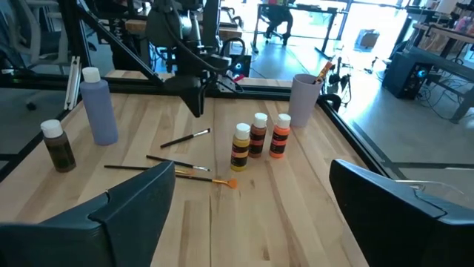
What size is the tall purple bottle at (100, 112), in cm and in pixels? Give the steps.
Physical size ≈ 16.5 cm
Endpoints: (89, 67), (108, 144)
Size in pixels = √((108 - 89)² + (144 - 67)²) = 79 px
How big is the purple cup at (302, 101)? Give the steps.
Physical size ≈ 14.3 cm
Endpoints: (296, 126), (309, 74)
Size in pixels = √((309 - 296)² + (126 - 74)²) = 54 px
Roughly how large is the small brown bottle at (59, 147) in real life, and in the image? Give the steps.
Physical size ≈ 10.0 cm
Endpoints: (48, 120), (68, 170)
Size in pixels = √((68 - 48)² + (170 - 120)²) = 54 px
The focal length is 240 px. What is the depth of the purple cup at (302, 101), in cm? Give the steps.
Distance from the camera = focal length · physical size / size in pixels = 240 · 14.3 / 54 = 63.6 cm
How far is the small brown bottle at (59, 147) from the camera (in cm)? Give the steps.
Distance from the camera = focal length · physical size / size in pixels = 240 · 10.0 / 54 = 44.4 cm
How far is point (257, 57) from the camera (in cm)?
370.8
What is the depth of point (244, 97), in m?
0.78
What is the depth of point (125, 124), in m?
0.60
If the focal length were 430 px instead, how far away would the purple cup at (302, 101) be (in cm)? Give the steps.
Distance from the camera = focal length · physical size / size in pixels = 430 · 14.3 / 54 = 113.9 cm
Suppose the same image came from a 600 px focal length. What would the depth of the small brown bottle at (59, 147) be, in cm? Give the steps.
Distance from the camera = focal length · physical size / size in pixels = 600 · 10.0 / 54 = 111.1 cm
